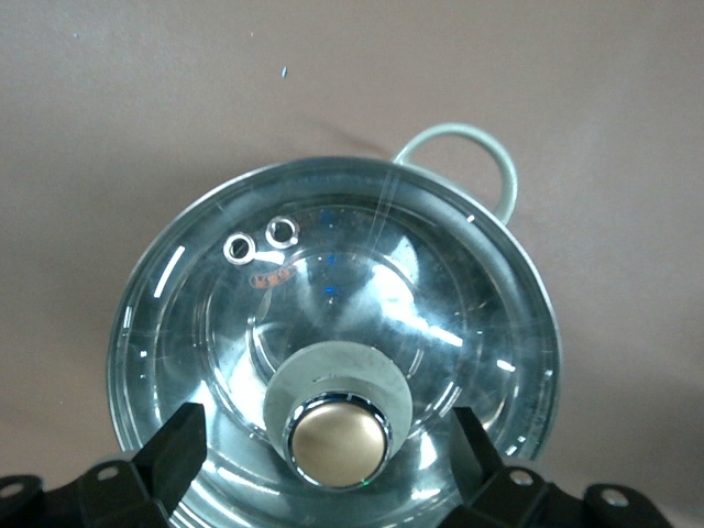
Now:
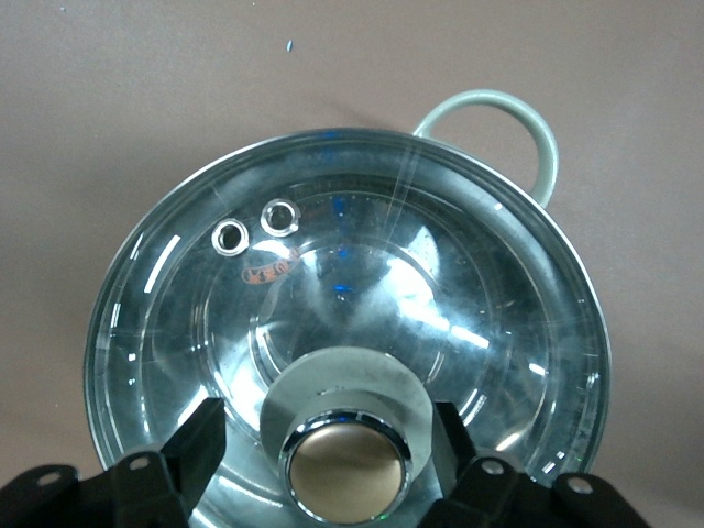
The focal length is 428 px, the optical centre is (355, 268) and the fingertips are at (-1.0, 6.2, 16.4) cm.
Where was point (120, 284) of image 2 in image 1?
[138, 290]
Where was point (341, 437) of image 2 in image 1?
[334, 414]
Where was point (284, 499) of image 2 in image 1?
[279, 486]
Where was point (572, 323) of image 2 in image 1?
[531, 324]
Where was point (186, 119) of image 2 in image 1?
[188, 137]
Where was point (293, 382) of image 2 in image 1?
[292, 371]
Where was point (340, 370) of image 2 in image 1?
[333, 360]
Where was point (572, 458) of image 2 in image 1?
[531, 441]
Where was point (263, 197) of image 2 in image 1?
[263, 212]
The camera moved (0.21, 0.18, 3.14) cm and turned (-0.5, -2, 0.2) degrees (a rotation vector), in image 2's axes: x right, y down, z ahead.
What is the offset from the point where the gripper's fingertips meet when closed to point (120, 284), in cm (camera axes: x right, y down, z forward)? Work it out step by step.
Match in image 1: (138, 290)
Lens distortion: small
Without the rotation = (138, 290) rotated by (0.5, 2, -0.2) degrees = (157, 287)
Disparity in x = 157 − 120 = 37 px
Pixels from centre = 157 − 355 = -198 px
Depth = (focal length × move right − pixels from centre × move ahead) / disparity = (428 × 0.21 − (-198) × 3.14) / 37 = (89.88 − (-621.72)) / 37 = 711.6 / 37 = 19.2 cm
Right of the camera = (x − centre x) × depth / focal length = (120 − 355) × 19.2 / 428 = -10.5 cm
Down from the camera = (y − centre y) × depth / focal length = (284 − 268) × 19.2 / 428 = 0.7 cm
From the fingertips = (right, down, depth) − fingertips = (-10.5, 0.7, 19.2) − (-1.0, 6.2, 16.4) = (-9.5, -5.5, 2.8) cm
Between the fingers? no
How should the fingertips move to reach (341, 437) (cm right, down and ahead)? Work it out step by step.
Match in image 1: (334, 414)
Lens distortion: small
Without the rotation = (334, 414) rotated by (0.5, 2, -0.2) degrees = (349, 410)
Disparity in y = 410 − 437 = -27 px
Pixels from centre = 410 − 268 = 142 px
Depth = (focal length × move down − pixels from centre × move ahead) / disparity = (428 × 0.18 − 142 × 3.14) / (-27) = (77.04 − 445.88) / (-27) = -368.84 / (-27) = 13.7 cm
Right of the camera = (x − centre x) × depth / focal length = (341 − 355) × 13.7 / 428 = -0.4 cm
Down from the camera = (y − centre y) × depth / focal length = (437 − 268) × 13.7 / 428 = 5.4 cm
From the fingertips = (right, down, depth) − fingertips = (-0.4, 5.4, 13.7) − (-1.0, 6.2, 16.4) = (0.6, -0.8, -2.7) cm
Between the fingers? maybe
